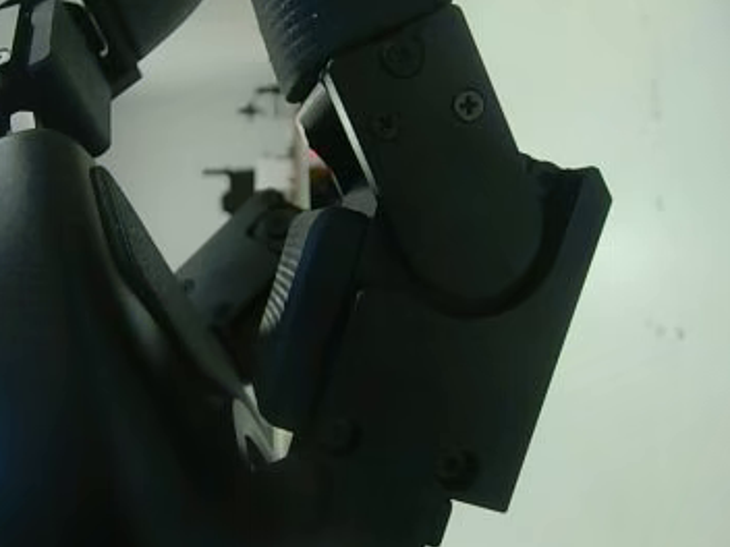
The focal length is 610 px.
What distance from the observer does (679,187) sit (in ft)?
0.68

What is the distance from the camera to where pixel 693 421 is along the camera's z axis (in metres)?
0.21

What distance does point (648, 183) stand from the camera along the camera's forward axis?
0.22 metres

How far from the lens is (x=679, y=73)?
0.21 meters

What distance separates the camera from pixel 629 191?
237mm
